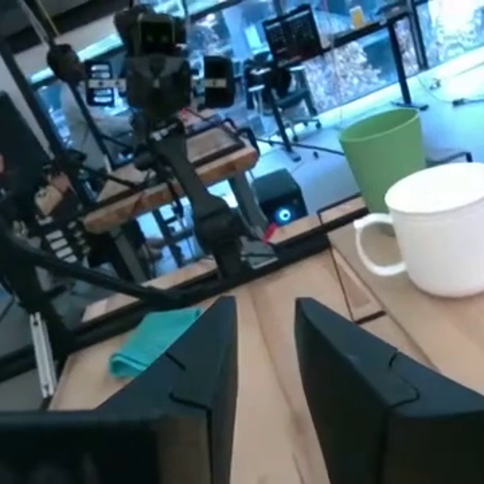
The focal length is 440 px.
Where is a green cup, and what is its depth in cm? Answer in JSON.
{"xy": [381, 141], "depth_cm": 44.0}
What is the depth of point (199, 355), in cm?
7.3
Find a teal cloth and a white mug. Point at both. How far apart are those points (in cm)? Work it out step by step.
Teal cloth: at (163, 327), depth ≈ 76.5 cm
White mug: at (444, 202), depth ≈ 33.6 cm
Offset across the image ≈ 33.8 cm
Depth offset = 76.5 − 33.6 = 42.9 cm
Total distance = √(offset across the image² + depth offset²) = √(33.8² + 42.9²) = 54.6 cm
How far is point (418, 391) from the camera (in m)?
0.06
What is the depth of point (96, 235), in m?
1.92
